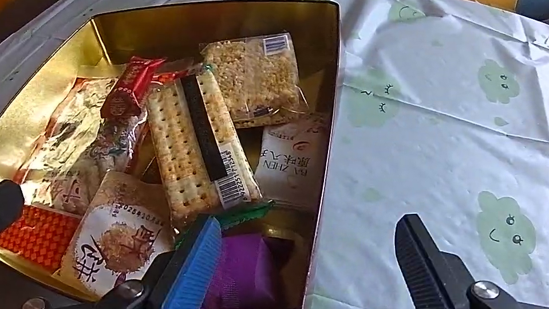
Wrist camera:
**One statement says the cracker packet seen at [125, 227] is right of the image centre; another says it is left. Which should be accepted, the first or the second?**
the second

**Which side edge of the frame is the gold tin seen at [173, 31] farthest from: left or right?**
right

**If the photo were rotated 90 degrees clockwise, which would be further right: the cracker packet seen at [125, 227] or the white packet seen at [291, 165]?**
the white packet

**To check whether a tray fits between them, you run a ruler from the cracker packet seen at [125, 227] toward the purple packet seen at [243, 287]. Which way in the picture does it point, left or right?**
right

